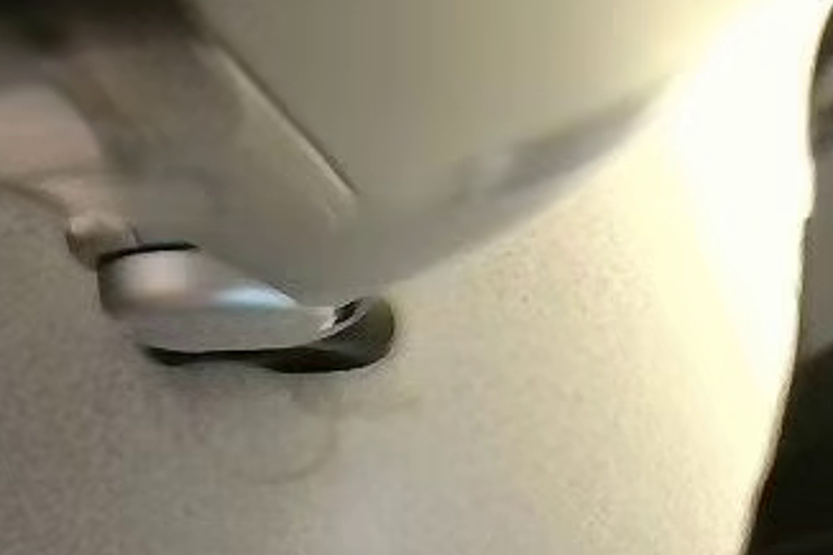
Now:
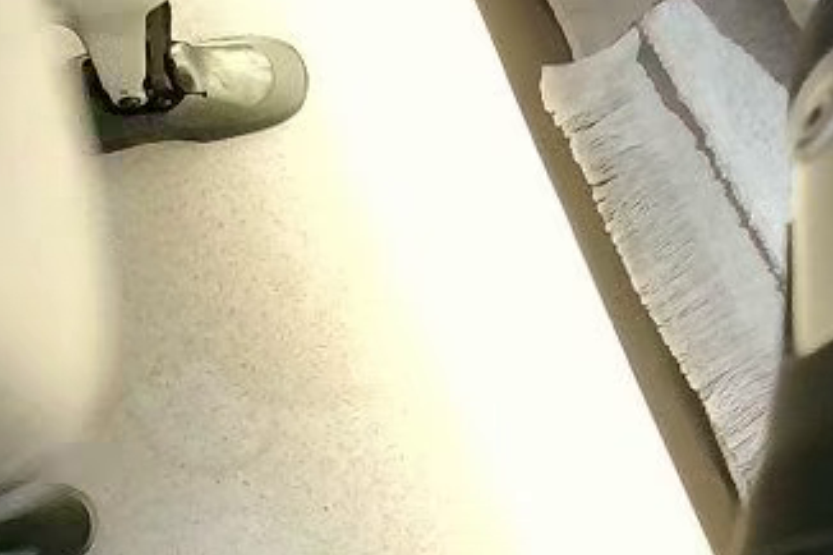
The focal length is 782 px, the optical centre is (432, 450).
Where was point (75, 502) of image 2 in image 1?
[382, 305]
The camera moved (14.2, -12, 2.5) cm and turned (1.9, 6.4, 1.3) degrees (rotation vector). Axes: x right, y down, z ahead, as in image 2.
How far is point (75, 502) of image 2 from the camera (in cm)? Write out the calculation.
In image 1: (382, 305)
Lens distortion: small
With the camera's turn undone = (382, 305) rotated by (-1.9, -6.4, -1.3) degrees = (291, 332)
Disparity in x = 291 - 75 = 216 px
Pixels from centre = 291 - 432 = -141 px
Depth = (focal length * move right - pixels from centre * move ahead) / disparity = (782 * 14.2 - (-141) * 2.5) / 216 = (11104.4 - (-352.5)) / 216 = 11456.9 / 216 = 53.0 cm
